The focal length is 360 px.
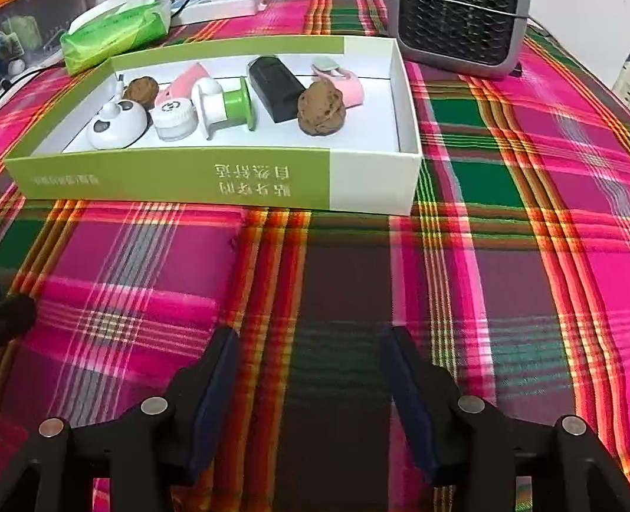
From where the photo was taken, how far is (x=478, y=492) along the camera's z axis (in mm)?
50

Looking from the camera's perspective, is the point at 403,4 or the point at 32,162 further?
the point at 403,4

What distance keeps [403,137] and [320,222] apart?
7.0 cm

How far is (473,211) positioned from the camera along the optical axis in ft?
0.55

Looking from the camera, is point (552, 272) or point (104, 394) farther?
point (552, 272)

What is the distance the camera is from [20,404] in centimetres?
10.9

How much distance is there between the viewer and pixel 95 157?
0.496 feet

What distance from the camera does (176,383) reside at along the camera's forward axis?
0.08 m

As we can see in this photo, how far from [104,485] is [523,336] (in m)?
0.17

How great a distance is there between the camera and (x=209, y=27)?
14.72 inches

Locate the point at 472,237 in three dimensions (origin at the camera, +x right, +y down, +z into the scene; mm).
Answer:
(73, -8, 158)

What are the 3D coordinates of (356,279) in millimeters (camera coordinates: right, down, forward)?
(17, 9, 147)

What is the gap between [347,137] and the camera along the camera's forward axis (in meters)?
0.20

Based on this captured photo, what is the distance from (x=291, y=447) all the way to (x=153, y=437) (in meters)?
0.06

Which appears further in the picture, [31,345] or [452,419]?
[31,345]

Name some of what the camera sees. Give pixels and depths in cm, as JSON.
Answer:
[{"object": "green spool", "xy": [229, 108], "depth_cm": 19.4}, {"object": "small heater", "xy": [459, 2], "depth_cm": 20.9}, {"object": "white jar lid", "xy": [174, 118], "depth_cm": 19.6}, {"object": "black block", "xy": [277, 90], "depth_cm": 20.6}]

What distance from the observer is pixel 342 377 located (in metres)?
0.12

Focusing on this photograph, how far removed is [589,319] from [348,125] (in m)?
0.17
